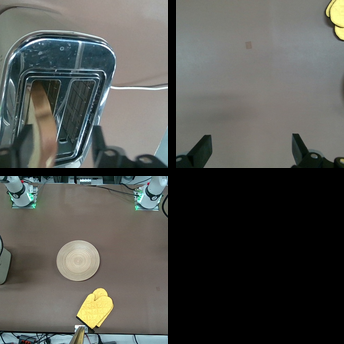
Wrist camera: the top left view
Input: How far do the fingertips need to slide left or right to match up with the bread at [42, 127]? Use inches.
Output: 1.1 in to the left.
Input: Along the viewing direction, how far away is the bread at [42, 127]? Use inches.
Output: 9.1 in.
